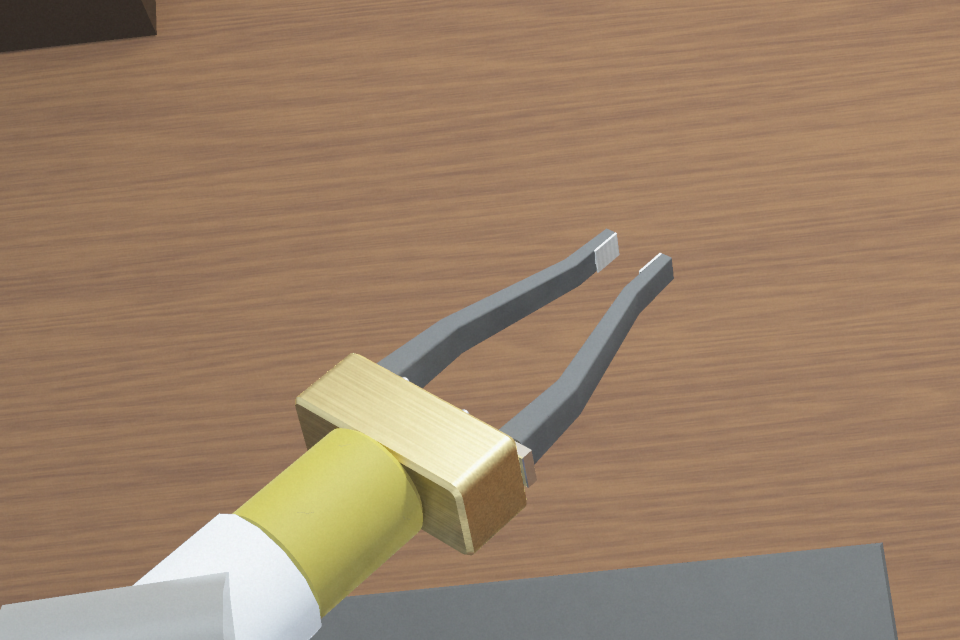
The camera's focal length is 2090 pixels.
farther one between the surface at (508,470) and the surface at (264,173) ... surface at (264,173)
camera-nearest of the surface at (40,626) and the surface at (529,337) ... surface at (40,626)
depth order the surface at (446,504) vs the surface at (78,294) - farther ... surface at (78,294)
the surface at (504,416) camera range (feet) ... 6.6
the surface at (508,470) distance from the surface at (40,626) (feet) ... 0.6
